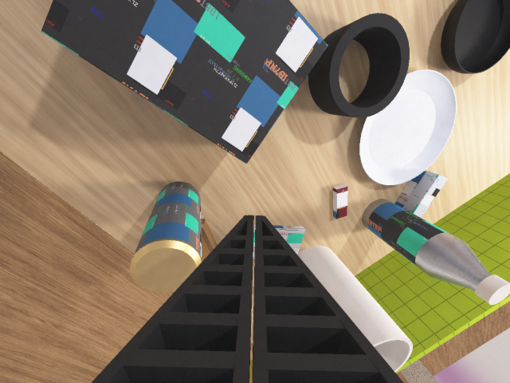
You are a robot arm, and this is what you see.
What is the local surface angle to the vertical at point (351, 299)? 0 deg
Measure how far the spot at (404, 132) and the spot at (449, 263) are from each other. 190 mm
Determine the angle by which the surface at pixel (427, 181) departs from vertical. 0 deg
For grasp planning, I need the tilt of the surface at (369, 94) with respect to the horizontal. 90 deg
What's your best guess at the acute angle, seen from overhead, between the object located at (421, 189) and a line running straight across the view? 69 deg
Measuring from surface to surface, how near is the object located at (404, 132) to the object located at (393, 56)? 6 mm
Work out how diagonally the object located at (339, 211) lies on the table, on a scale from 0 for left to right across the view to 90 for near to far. 80 deg
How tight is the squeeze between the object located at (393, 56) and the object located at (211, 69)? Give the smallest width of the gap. 27 mm
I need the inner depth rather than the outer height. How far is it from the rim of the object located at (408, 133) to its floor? 11 mm
